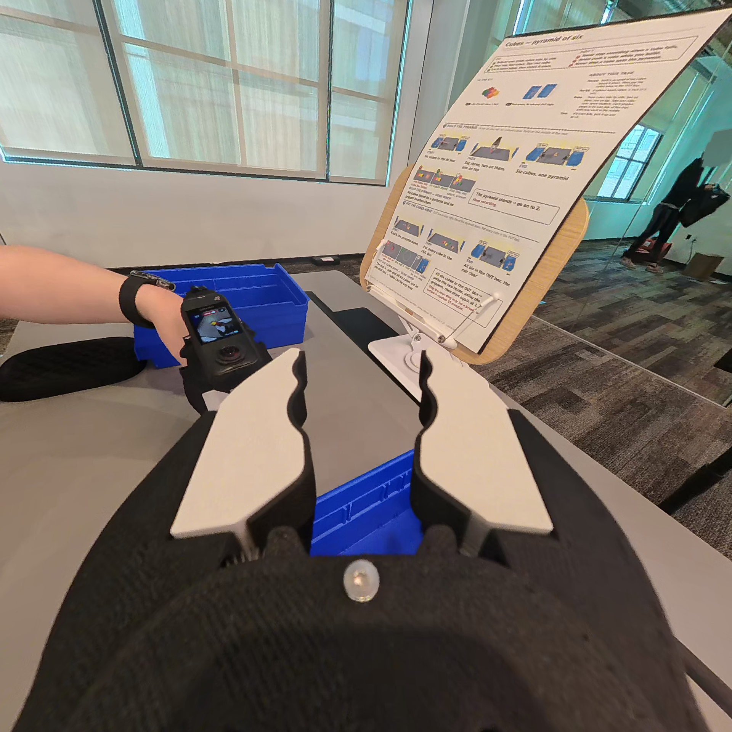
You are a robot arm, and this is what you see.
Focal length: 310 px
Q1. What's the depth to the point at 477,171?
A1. 0.439 m.

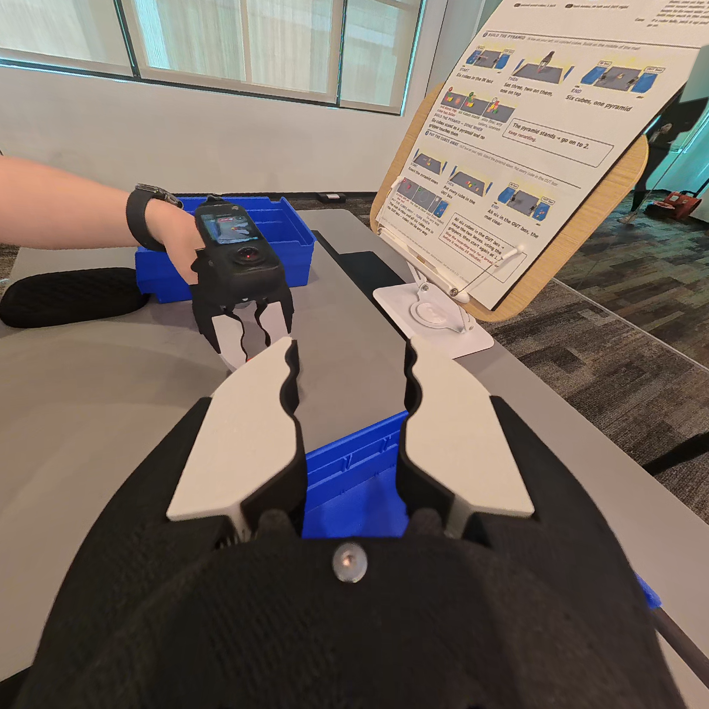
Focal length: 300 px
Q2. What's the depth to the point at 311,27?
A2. 2.302 m.

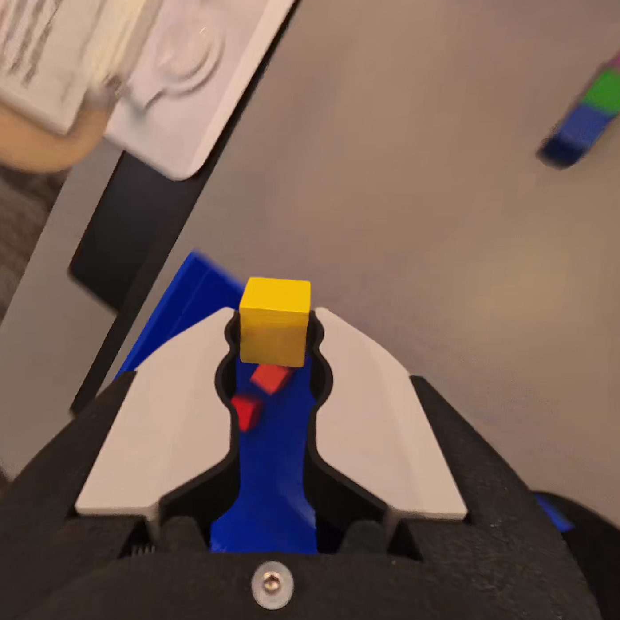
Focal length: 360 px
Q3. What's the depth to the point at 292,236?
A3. 0.347 m.

